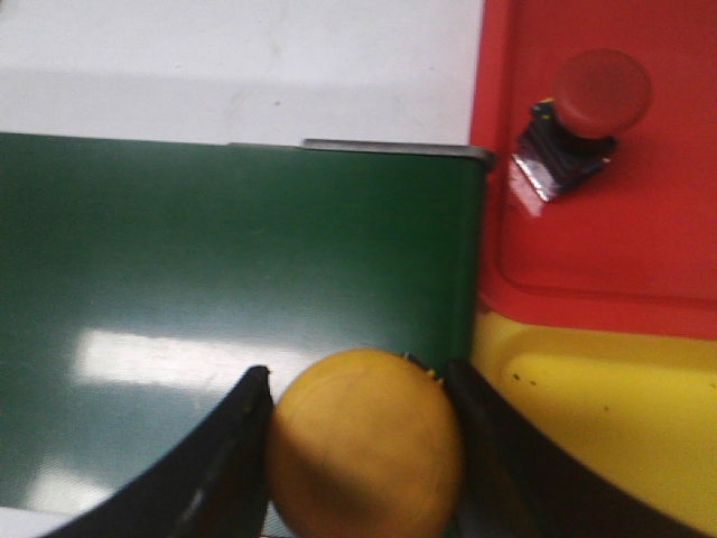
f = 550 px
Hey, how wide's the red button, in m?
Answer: roughly 0.036 m
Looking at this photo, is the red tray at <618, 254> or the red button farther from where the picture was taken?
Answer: The red tray, I'd say.
